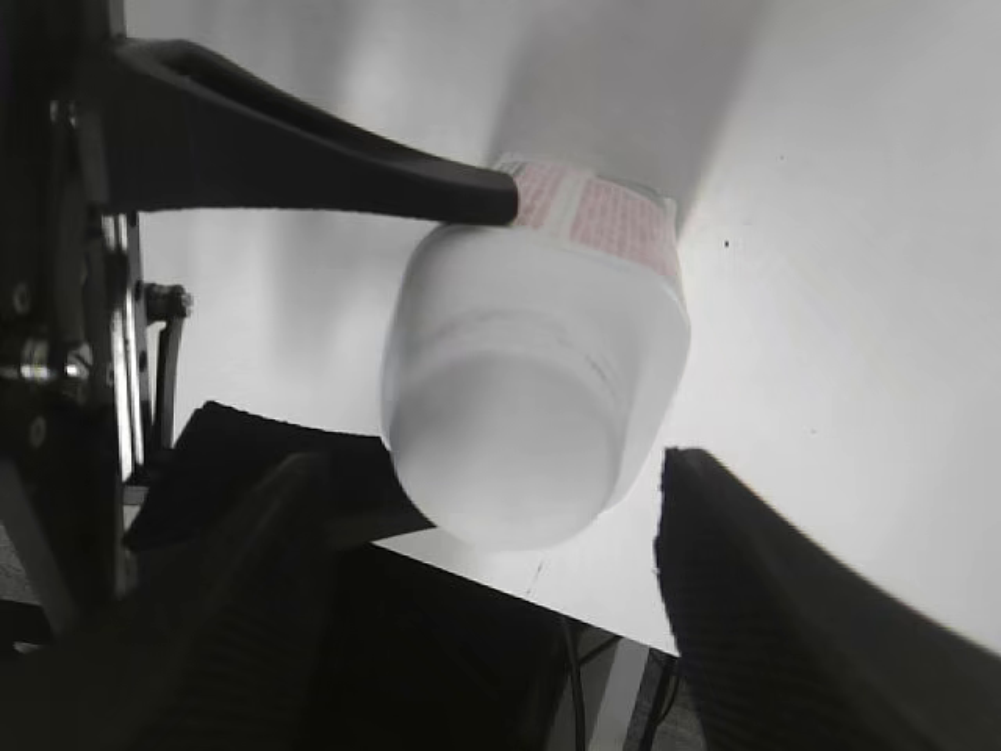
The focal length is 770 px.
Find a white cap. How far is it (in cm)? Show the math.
Pixel: (505, 445)
Edge pixels: (407, 493), (602, 409)
Apparent span = √((602 − 407)² + (493 − 409)²) = 212 px
Physical span ≈ 3.6 cm
Depth = focal length × physical span / apparent span = 770 × 3.6 / 212 = 13.1 cm
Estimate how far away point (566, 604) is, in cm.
29.6
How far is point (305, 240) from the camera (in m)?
0.252
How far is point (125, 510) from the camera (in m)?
0.160
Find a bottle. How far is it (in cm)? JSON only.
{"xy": [537, 344], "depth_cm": 12.2}
